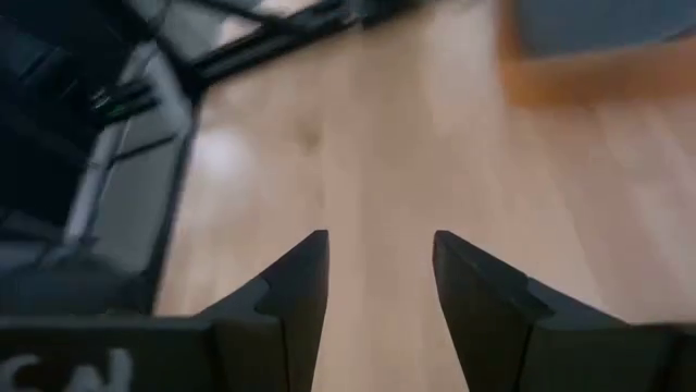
I'd like the distance from the camera to the point at 297,190. -> Roughly 43.8 cm
What depth would a depth sensor at the camera report for the point at 625,47? -> Roughly 30.0 cm
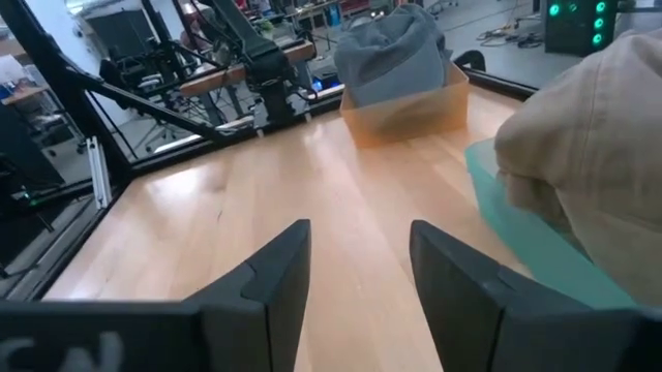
I'd like the distance from the camera to the point at 132,311. -> Roughly 3.5 cm
What depth would a depth sensor at the camera report for the point at 523,91? -> Roughly 54.8 cm
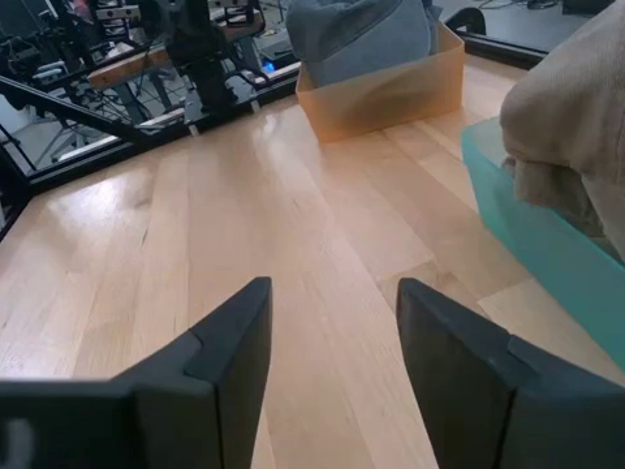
I'd like the distance from the camera to the point at 90,215. -> Roughly 56.7 cm
What depth would a depth sensor at the camera report for the point at 227,211? -> Roughly 44.8 cm
